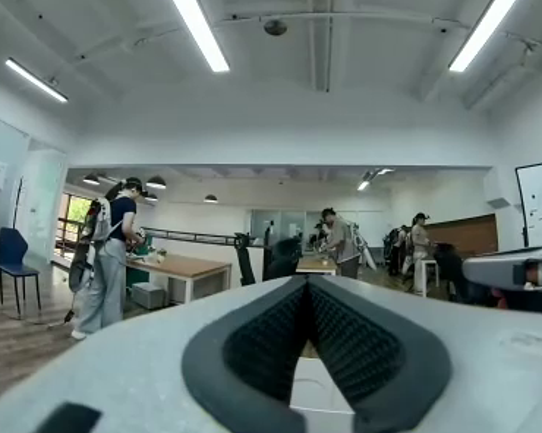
Which is the closer of the two, the surface at (160, 246) or the surface at (249, 265)? It's the surface at (249, 265).
Is the gap between the camera and the surface at (327, 269) smaller than 1.2m? Return a boolean. false
Say how far the surface at (233, 28) is from the surface at (249, 265). Estimated: 2.95m.
How far is the surface at (233, 28) from where the picture was taken? 2.24m, roughly.
Report the depth value at the surface at (107, 95). I'd say 3.72m.
What's the camera's distance to the surface at (385, 63)? Its depth is about 2.37m.
What distance separates the surface at (353, 35) from the camera? Maybe 2.02m.
